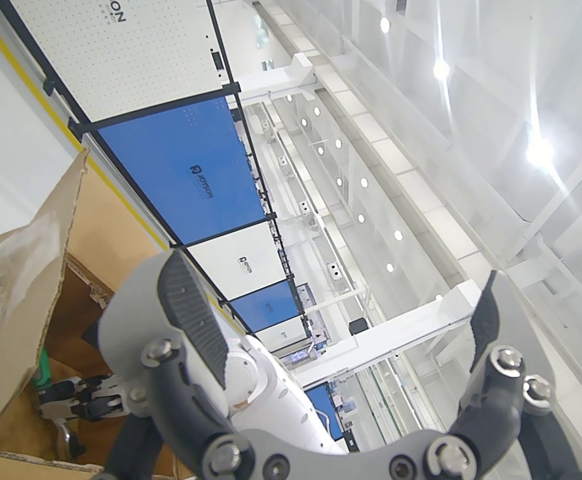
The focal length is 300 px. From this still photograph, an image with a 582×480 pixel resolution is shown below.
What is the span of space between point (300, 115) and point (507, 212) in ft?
20.35

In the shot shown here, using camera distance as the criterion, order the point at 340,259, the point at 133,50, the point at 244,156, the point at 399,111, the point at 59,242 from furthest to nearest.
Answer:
the point at 340,259 → the point at 399,111 → the point at 244,156 → the point at 133,50 → the point at 59,242

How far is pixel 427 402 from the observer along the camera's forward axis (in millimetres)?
6440

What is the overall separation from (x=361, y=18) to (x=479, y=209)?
4.99m

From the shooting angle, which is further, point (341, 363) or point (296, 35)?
point (296, 35)

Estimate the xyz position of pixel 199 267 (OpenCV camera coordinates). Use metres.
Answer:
(-1.105, 0.333, 3.846)

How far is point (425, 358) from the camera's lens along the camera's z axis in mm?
6910

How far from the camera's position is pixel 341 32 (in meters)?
7.43

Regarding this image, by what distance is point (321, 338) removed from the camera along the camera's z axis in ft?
21.68

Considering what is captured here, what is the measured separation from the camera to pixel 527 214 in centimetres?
423.7

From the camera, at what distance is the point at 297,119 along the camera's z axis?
28.779 ft

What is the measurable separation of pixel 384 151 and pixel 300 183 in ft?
7.38

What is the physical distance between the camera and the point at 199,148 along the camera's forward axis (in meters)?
2.70

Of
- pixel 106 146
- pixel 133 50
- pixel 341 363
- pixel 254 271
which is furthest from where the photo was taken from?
pixel 341 363

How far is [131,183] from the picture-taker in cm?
277.3

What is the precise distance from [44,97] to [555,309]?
632.6cm

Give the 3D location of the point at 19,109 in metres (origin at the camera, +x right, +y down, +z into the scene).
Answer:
(-1.466, -0.701, 1.796)

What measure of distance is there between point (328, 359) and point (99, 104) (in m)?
4.81

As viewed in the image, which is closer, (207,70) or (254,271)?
(207,70)

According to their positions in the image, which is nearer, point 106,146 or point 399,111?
point 106,146

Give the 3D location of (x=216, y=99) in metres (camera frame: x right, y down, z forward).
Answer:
(-0.558, -1.071, 2.433)

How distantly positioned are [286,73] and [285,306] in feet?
19.71

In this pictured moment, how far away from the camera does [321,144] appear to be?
8586mm
